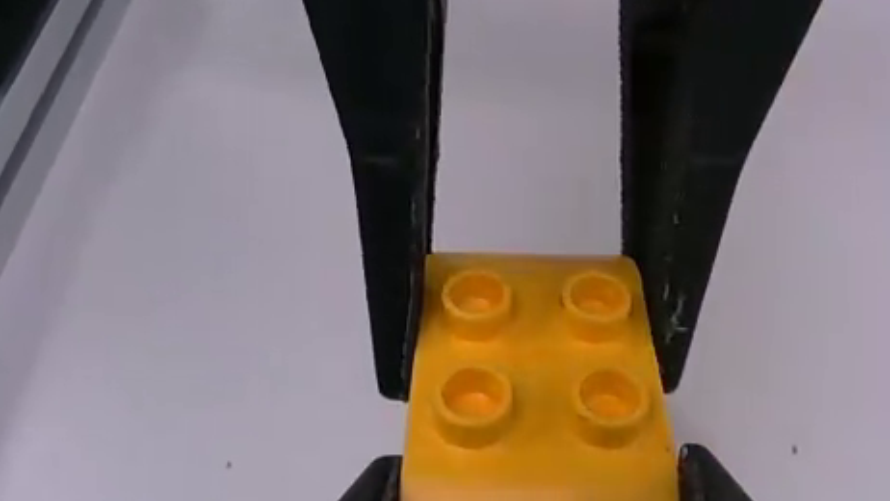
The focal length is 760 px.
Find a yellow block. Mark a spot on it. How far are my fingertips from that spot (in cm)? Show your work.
Where the fingertips would meet: at (543, 494), depth ≈ 9.5 cm
Yellow block: at (538, 498), depth ≈ 8.5 cm
Forward = object depth - fingertip depth = 8.5 - 9.5 = -1.0 cm
Right of the fingertips ≈ -0.1 cm
Down from the fingertips ≈ -0.3 cm
Distance = √(forward² + right² + down²) = √((-1.0)² + (-0.1)² + (-0.3)²) = 1.0 cm
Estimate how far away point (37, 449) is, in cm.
28.1
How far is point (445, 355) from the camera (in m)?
0.098
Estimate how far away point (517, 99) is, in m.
0.363
